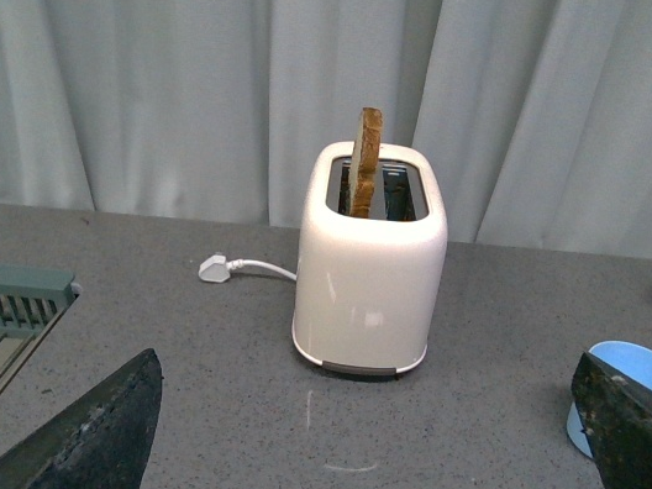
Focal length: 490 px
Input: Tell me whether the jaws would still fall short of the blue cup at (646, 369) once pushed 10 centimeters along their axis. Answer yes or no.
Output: Yes
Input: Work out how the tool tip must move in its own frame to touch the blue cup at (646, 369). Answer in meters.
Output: It's 0.270 meters right, 0.210 meters down and 0.242 meters forward in the gripper's frame.
